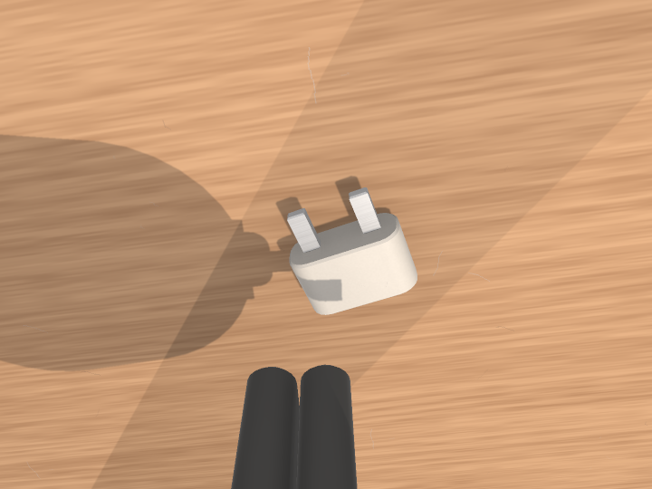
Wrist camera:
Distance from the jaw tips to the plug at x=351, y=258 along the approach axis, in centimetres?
4.4 centimetres
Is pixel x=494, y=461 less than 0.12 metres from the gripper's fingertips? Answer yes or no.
No
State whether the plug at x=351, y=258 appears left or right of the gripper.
Right
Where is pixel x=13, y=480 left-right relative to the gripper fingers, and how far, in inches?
Left: 6.5 inches
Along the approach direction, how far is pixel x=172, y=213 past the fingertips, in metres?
0.063 metres
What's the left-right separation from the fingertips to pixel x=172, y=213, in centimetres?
Left: 4.7 centimetres
